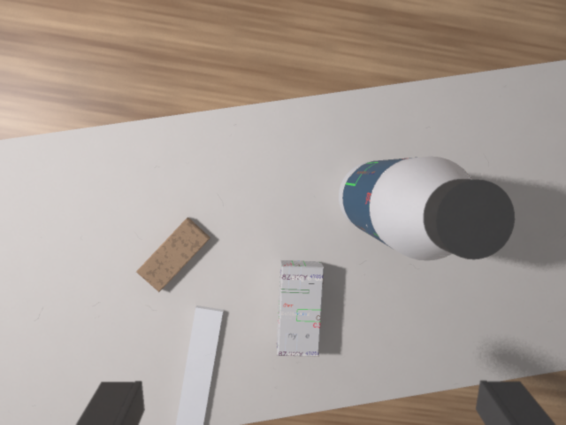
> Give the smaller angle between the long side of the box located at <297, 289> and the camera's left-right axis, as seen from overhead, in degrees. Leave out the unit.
87
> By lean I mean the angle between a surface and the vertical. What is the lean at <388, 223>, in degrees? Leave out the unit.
22
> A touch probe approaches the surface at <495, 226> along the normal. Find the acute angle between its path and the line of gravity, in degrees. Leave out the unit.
0
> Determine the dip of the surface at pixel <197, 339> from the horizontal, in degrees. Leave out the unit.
0
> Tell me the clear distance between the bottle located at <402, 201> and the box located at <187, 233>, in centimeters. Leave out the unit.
9.3
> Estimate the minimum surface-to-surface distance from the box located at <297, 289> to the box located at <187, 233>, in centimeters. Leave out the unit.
5.2
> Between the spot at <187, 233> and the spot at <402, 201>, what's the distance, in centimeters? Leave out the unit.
15.9
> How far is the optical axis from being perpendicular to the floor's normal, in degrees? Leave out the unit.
84
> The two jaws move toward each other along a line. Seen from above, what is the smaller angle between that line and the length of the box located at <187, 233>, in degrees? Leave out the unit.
47
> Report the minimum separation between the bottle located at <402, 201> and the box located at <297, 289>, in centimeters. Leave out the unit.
3.5
